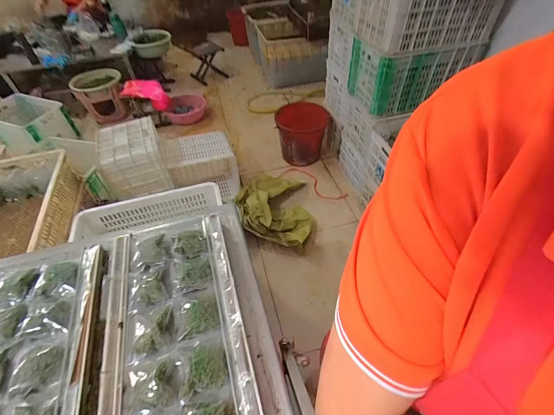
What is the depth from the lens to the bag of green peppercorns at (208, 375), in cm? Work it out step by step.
Opposite edges: (200, 345), (200, 393)
Actual span parallel to the image plane ≈ 8.3 cm
Span in pixels = 393 - 345 = 48 px
Focal length ≈ 290 px
Distance from the camera = focal length · actual span / span in pixels = 290 · 8.3 / 48 = 50.1 cm
